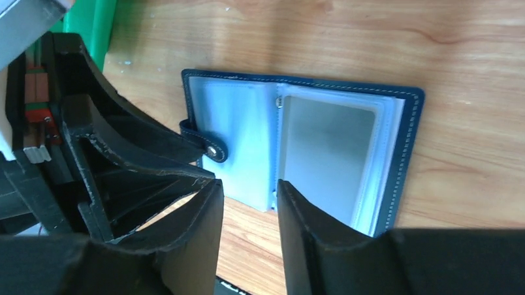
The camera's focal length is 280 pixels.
Robot, is the card holder at (320, 134) under 4 cm from your finger tips? Return a boolean.
False
